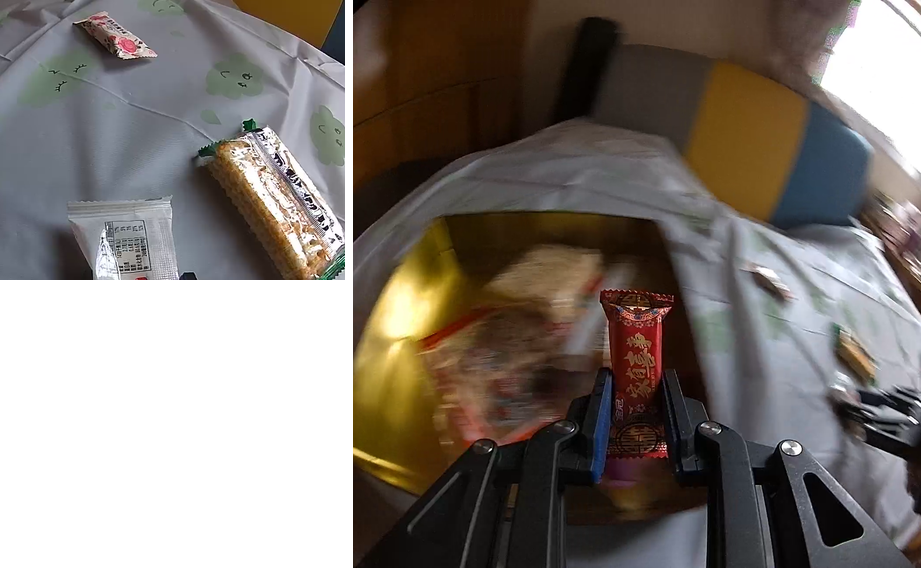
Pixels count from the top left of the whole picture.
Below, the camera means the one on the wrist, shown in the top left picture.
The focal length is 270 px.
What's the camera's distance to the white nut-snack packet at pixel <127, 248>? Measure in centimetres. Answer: About 10.3 centimetres
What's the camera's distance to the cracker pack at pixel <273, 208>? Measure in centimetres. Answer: About 12.5 centimetres
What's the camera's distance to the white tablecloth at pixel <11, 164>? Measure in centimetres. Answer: About 13.5 centimetres
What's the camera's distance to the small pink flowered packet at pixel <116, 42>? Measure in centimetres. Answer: About 19.8 centimetres
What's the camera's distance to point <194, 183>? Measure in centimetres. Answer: About 14.6 centimetres
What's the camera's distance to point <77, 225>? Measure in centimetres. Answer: About 10.8 centimetres
